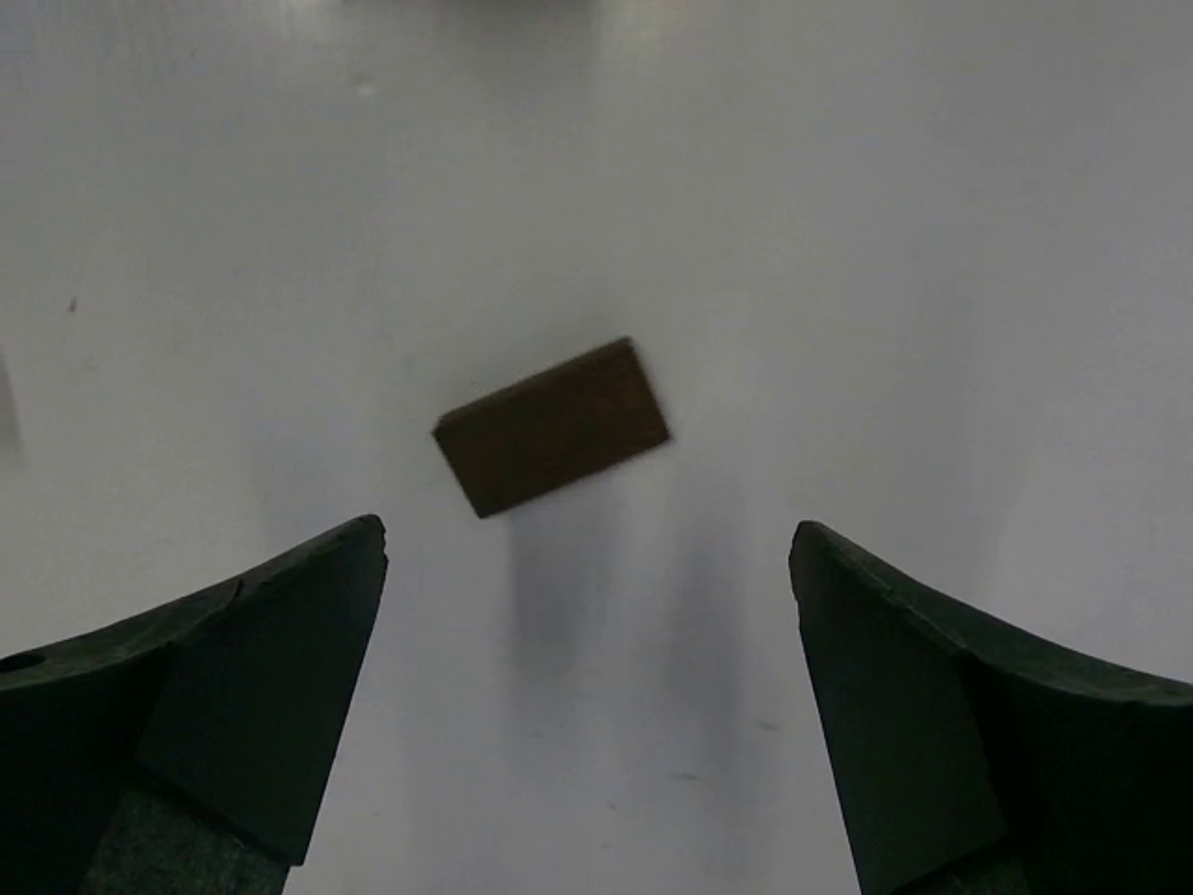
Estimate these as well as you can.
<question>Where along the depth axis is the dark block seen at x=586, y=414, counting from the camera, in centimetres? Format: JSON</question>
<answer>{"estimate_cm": 19.8}</answer>
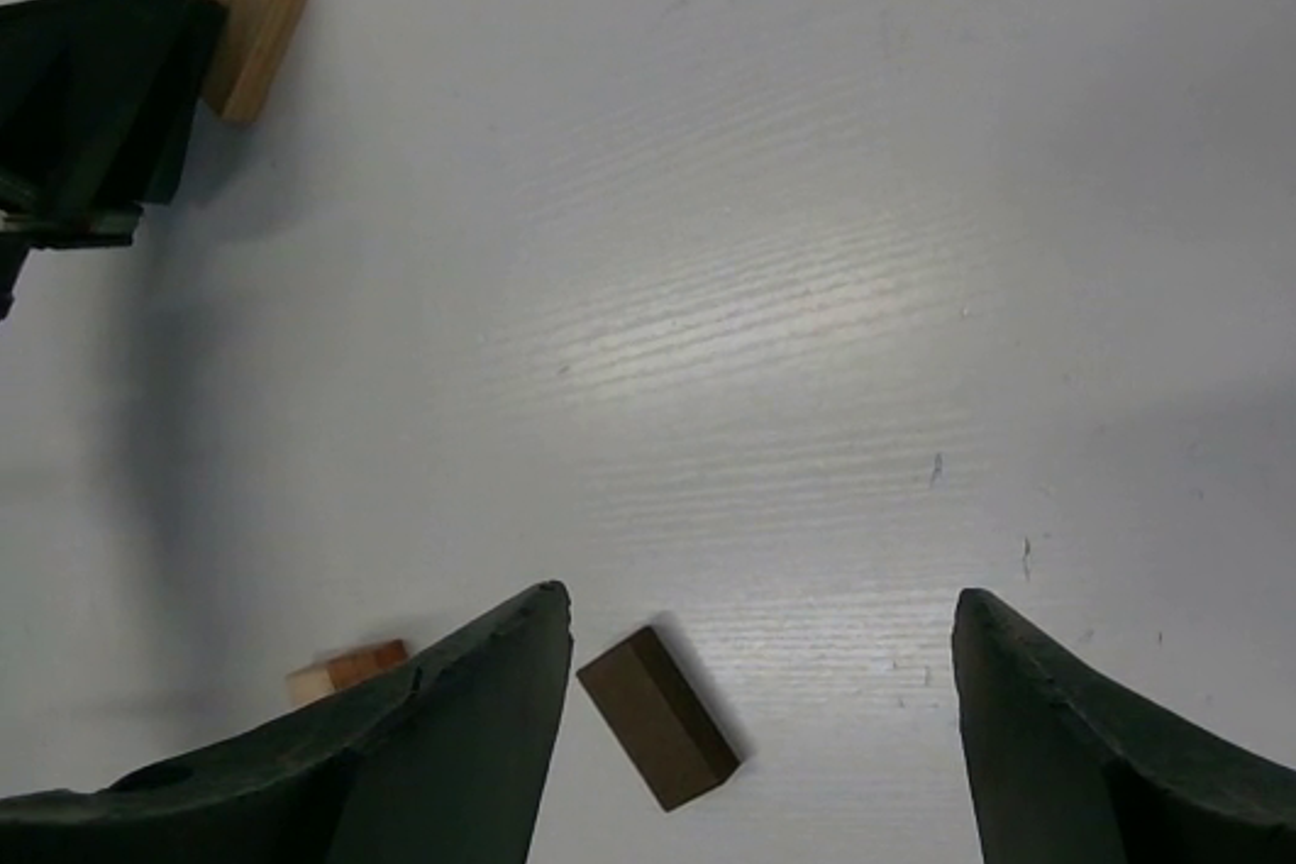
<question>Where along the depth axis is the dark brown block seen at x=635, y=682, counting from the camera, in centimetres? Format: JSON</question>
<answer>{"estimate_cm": 33.0}</answer>
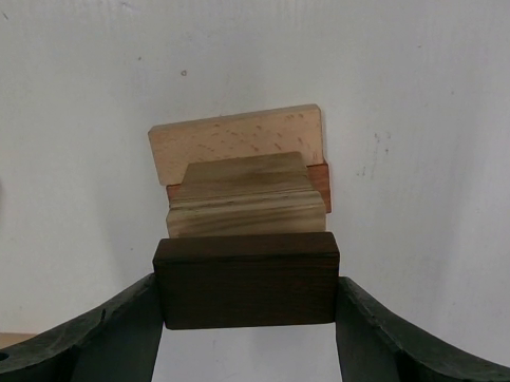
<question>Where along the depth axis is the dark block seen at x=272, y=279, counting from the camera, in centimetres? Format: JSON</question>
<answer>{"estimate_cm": 13.7}</answer>
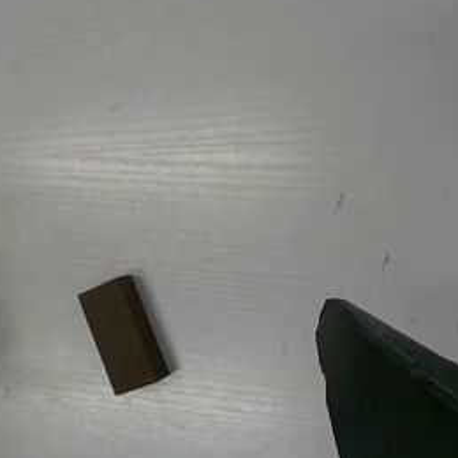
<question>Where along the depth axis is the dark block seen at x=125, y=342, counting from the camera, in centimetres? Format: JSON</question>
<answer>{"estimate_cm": 37.6}</answer>
